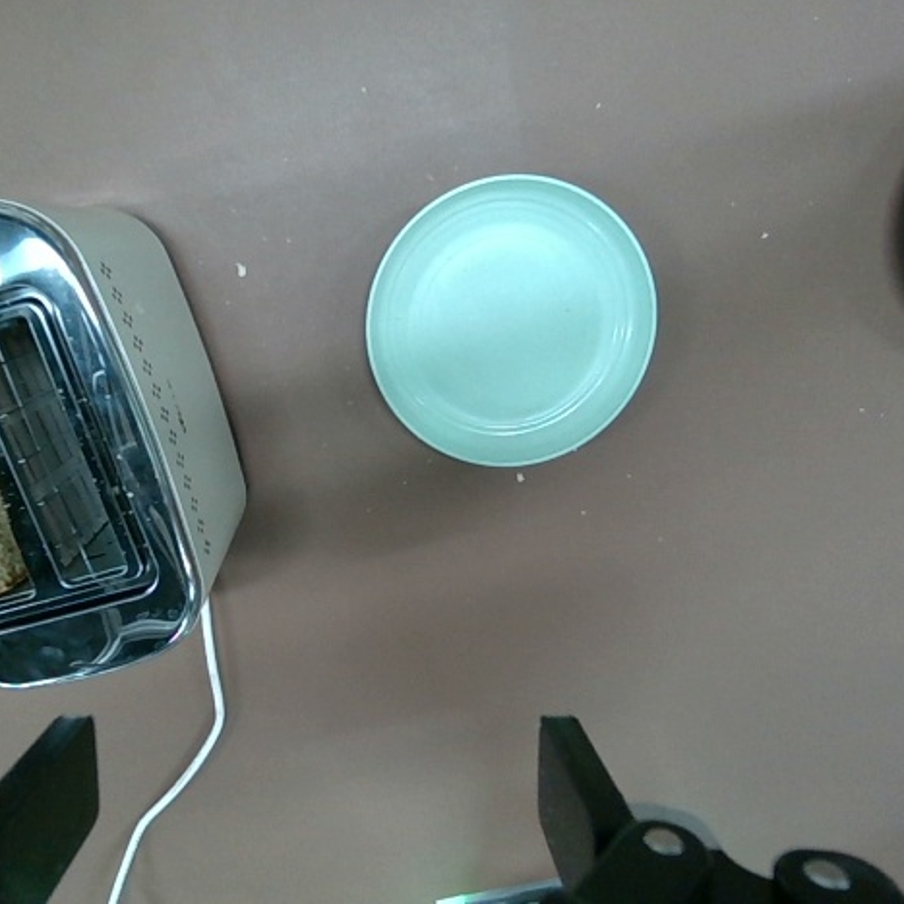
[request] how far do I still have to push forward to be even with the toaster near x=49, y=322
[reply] 197 mm.
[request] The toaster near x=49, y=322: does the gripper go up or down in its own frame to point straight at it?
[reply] Up.
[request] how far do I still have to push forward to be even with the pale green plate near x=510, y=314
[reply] 376 mm.
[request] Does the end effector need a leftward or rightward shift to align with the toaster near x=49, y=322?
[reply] Left.
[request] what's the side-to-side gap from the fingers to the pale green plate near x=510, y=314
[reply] Right by 109 mm.
